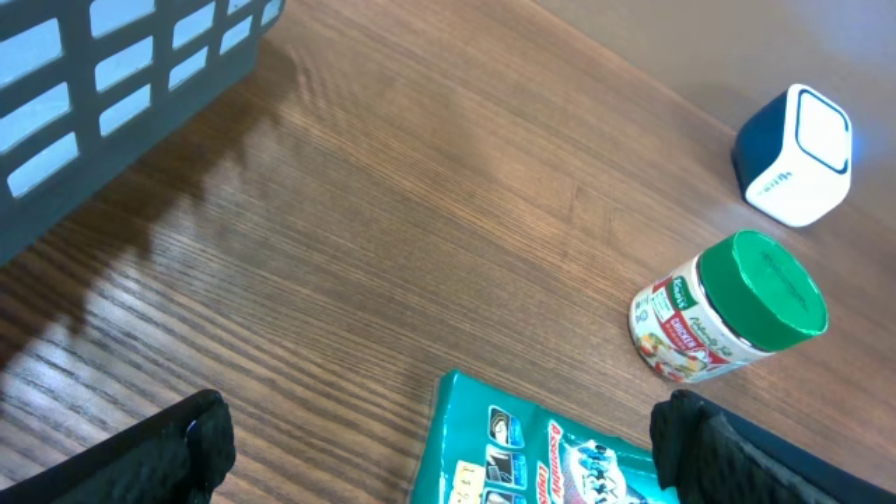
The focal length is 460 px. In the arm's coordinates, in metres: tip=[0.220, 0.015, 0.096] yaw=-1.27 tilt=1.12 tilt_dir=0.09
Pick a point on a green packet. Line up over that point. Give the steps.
Green packet: pixel (511, 454)
Where the gripper would land: (332, 487)
Gap right in the picture: about 0.071 m
Gap up in the picture: about 0.015 m
Picture right, in the arm's axes = (cos(yaw), sin(yaw)) = (cos(-1.27), sin(-1.27)) = (0.296, -0.955)
Picture up, in the arm's axes = (-sin(yaw), cos(yaw)) = (0.955, 0.296)
Move = gap right * picture right + gap up * picture up = 0.071 * (0.296, -0.955) + 0.015 * (0.955, 0.296) = (0.035, -0.063) m
New position = tip + move = (0.220, 0.015) + (0.035, -0.063) = (0.255, -0.048) m
Length of the move = sqrt(0.035^2 + (-0.063)^2) = 0.072 m
Lined up before the move (within 0.02 m)? 0.072 >= 0.02, so no
